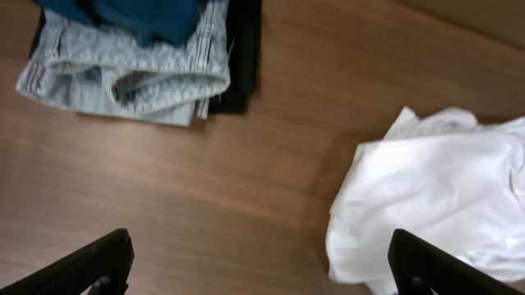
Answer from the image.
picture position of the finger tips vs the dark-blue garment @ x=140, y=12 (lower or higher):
lower
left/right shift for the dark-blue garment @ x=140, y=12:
124 mm to the left
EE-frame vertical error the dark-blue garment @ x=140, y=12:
78 mm up
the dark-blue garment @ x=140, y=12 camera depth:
268 mm
